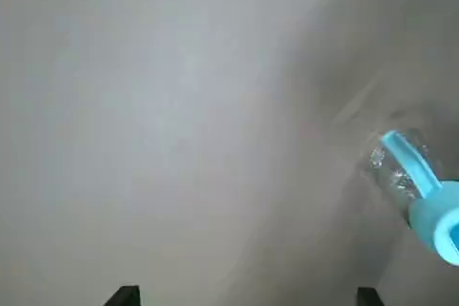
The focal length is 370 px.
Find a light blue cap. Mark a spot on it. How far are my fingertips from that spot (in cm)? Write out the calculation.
Where the fingertips would meet: at (251, 293), depth ~ 15.6 cm
Light blue cap: at (449, 216), depth ~ 31.4 cm
Forward = object depth - fingertip depth = 31.4 - 15.6 = 15.8 cm
Right of the fingertips ~ 16.2 cm
Down from the fingertips ~ -1.4 cm
Straight-line distance = sqrt(forward**2 + right**2 + down**2) = sqrt(15.8**2 + 16.2**2 + (-1.4)**2) = 22.7 cm
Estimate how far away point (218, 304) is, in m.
0.596
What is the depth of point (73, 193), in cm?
53.3
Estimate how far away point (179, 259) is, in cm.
56.8
